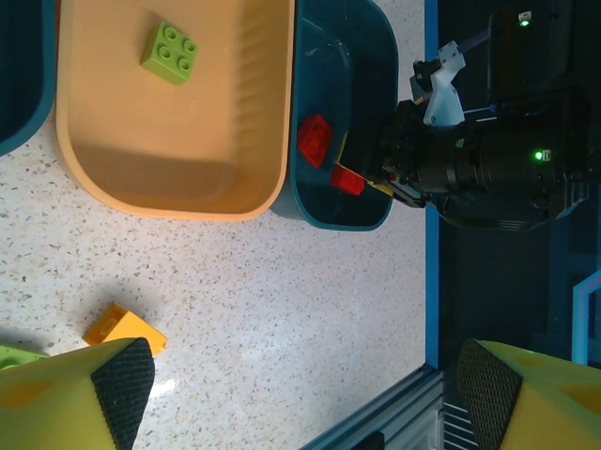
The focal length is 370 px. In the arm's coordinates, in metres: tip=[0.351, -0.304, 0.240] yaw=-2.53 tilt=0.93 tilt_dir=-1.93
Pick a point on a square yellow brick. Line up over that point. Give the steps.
Square yellow brick: pixel (117, 323)
Going straight down, the gripper lands at: (62, 273)
Gap right in the picture: about 0.025 m
Gap up in the picture: about -0.034 m
Picture right, in the arm's axes = (cos(yaw), sin(yaw)) = (cos(-2.53), sin(-2.53)) = (-0.819, -0.574)
Picture up, in the arm's axes = (-sin(yaw), cos(yaw)) = (0.574, -0.819)
Move = gap right * picture right + gap up * picture up = 0.025 * (-0.819, -0.574) + (-0.034) * (0.574, -0.819) = (-0.040, 0.013) m
Goal = tip + move = (0.351, -0.304) + (-0.040, 0.013) = (0.311, -0.291) m
Distance to move = sqrt((-0.040)^2 + 0.013^2) = 0.042 m
Lined up already (within 0.02 m)? 0.042 >= 0.02, so no
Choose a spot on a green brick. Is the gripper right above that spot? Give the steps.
Green brick: pixel (170, 53)
Going straight down, the gripper lands at: (62, 273)
Gap right in the picture: about 0.063 m
Gap up in the picture: about 0.161 m
Picture right, in the arm's axes = (cos(yaw), sin(yaw)) = (cos(-2.53), sin(-2.53)) = (-0.819, -0.574)
Picture up, in the arm's axes = (-sin(yaw), cos(yaw)) = (0.574, -0.819)
Move = gap right * picture right + gap up * picture up = 0.063 * (-0.819, -0.574) + 0.161 * (0.574, -0.819) = (0.041, -0.168) m
Goal = tip + move = (0.351, -0.304) + (0.041, -0.168) = (0.392, -0.472) m
Distance to move = sqrt(0.041^2 + (-0.168)^2) = 0.173 m
Lined up (within 0.02 m)? 0.173 >= 0.02, so no
